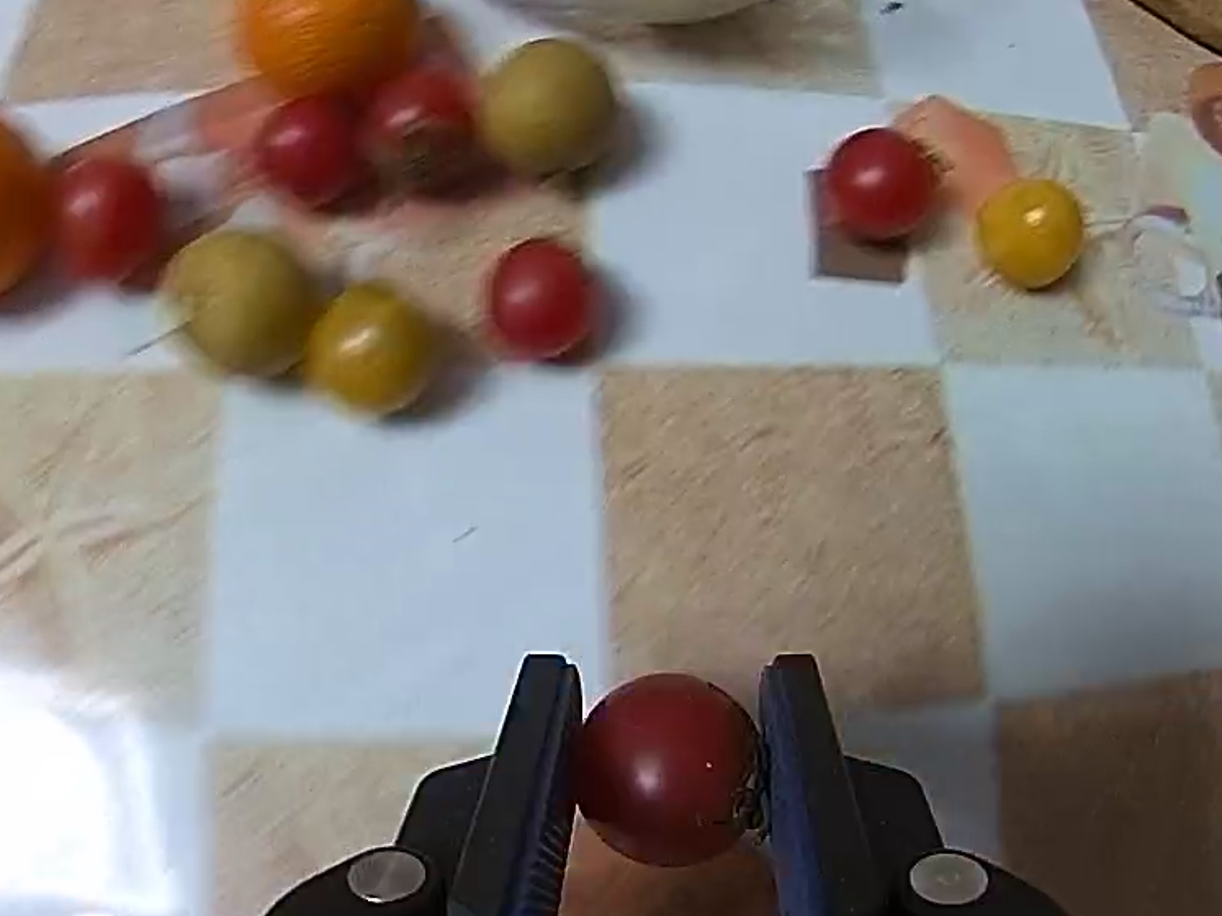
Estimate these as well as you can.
Input: What does the red cherry tomato at (539, 287) measure across? (Unit: centimeters) Reply in plain English.
Output: I'd put it at 1.8 cm.
Input: Could you tell me how far apart the yellow tomato at (1029, 226) and the red cherry tomato at (539, 287) really are? (Unit: centimeters) Reply in plain English.
Output: Around 9.5 cm, point to point.
Input: What's the camera's distance to the yellow tomato at (1029, 226)? (Unit: centimeters) Reply in plain English.
Output: The camera is 18.4 cm from the yellow tomato at (1029, 226).
